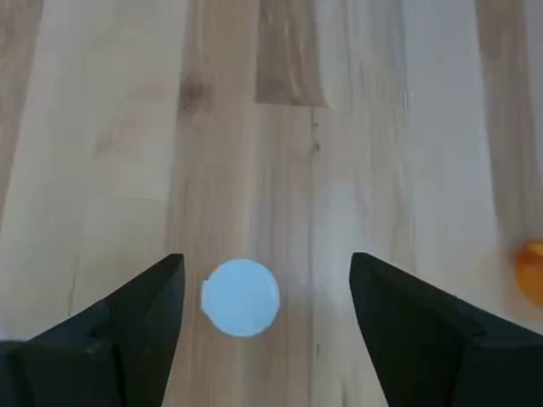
What's the left-right, up-down, front-back correction to get the jaws on the white round cap at [241, 292] (millimetres)? Answer in JSON. Count right and up and forward as positive. Answer: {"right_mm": -3, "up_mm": -17, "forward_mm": 12}
